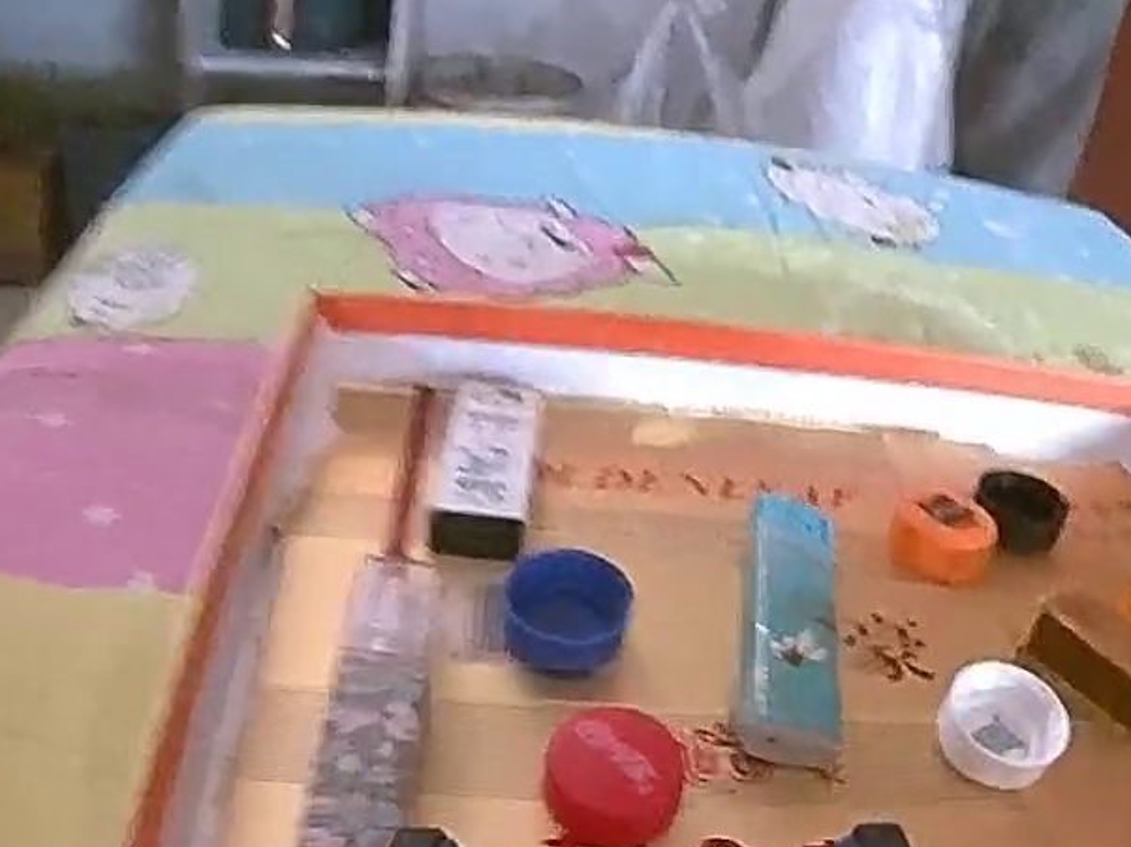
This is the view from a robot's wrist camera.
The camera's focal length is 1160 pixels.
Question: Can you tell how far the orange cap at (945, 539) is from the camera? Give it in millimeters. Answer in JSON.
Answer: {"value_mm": 311}

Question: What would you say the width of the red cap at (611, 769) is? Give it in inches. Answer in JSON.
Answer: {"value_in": 1.1}

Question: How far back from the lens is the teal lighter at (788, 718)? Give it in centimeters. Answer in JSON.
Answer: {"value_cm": 25.1}

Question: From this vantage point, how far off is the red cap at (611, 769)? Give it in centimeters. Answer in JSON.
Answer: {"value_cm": 23.4}

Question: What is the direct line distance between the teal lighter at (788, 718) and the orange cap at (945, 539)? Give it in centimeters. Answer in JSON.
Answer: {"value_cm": 8.9}

